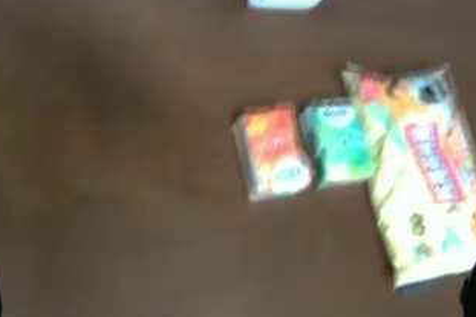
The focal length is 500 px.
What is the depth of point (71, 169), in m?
0.404
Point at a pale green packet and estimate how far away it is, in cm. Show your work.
Pixel: (334, 137)
Edge pixels: (325, 101), (348, 182)
Apparent span = √((348 - 325)² + (182 - 101)²) = 84 px
Physical span ≈ 7.9 cm
Distance from the camera = focal length · physical span / apparent span = 500 · 7.9 / 84 = 47.0 cm
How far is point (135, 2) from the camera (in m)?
0.489
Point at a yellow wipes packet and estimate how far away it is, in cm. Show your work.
Pixel: (440, 227)
Edge pixels: (395, 76), (453, 272)
Apparent span = √((453 - 395)² + (272 - 76)²) = 204 px
Physical span ≈ 19.0 cm
Distance from the camera = focal length · physical span / apparent span = 500 · 19.0 / 204 = 46.6 cm
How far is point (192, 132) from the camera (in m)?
0.451
